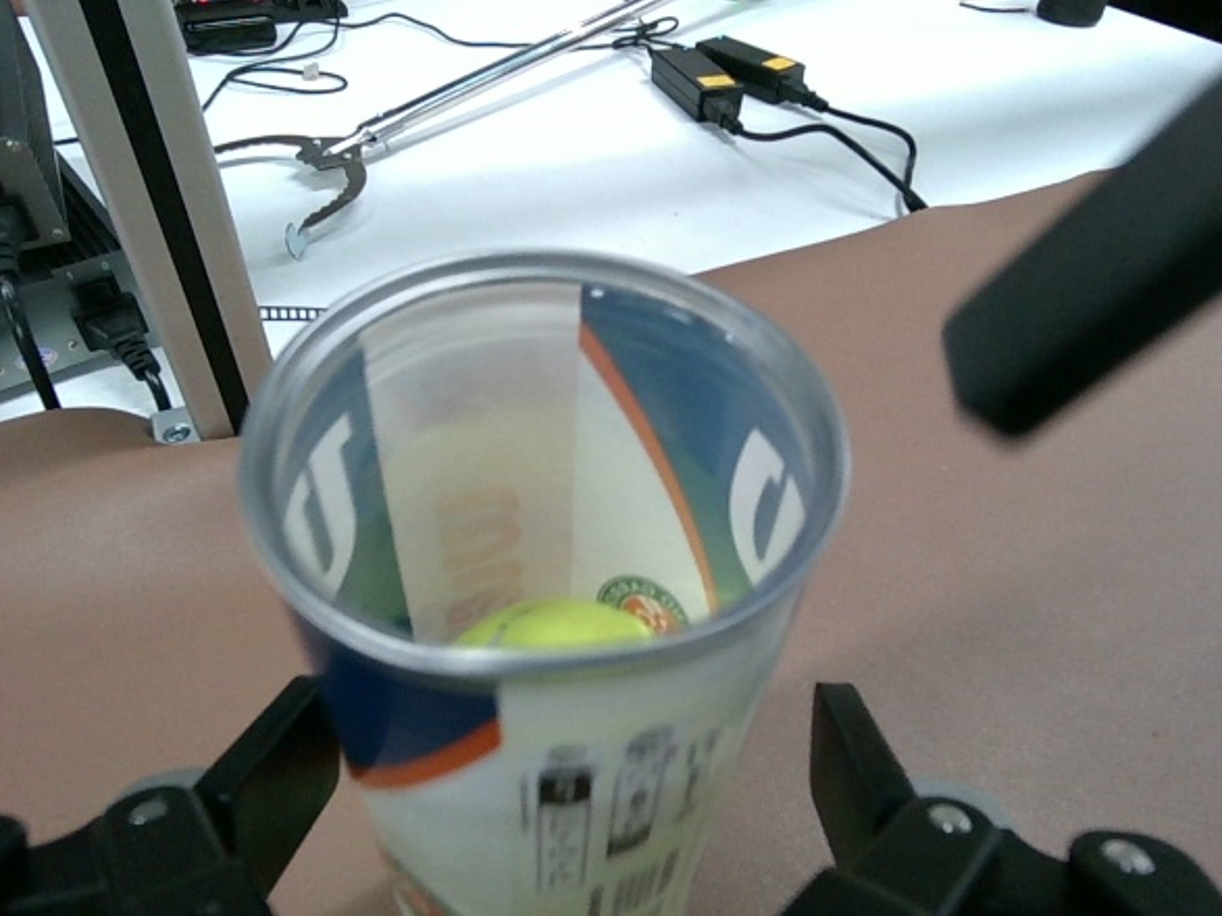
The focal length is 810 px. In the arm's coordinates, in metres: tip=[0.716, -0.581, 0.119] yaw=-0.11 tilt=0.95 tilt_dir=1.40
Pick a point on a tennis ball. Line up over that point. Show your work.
Tennis ball: at (554, 627)
Where the gripper would land: below the picture
Offset right in the picture ≈ -0.005 m
Offset up in the picture ≈ 0.022 m
Picture right, in the arm's axes = (cos(yaw), sin(yaw)) = (cos(-0.11), sin(-0.11)) = (0.994, -0.110)
Picture up, in the arm's axes = (-sin(yaw), cos(yaw)) = (0.110, 0.994)
Move = offset right × picture right + offset up × picture up = -0.005 × (0.994, -0.110) + 0.022 × (0.110, 0.994) = (-0.003, 0.022) m
Goal = tip + move = (0.716, -0.581) + (-0.003, 0.022) = (0.713, -0.559) m
Distance to move = √((-0.003)² + 0.022²) = 0.022 m
Already lined up (within 0.02 m)? 0.022 ≥ 0.02, so no
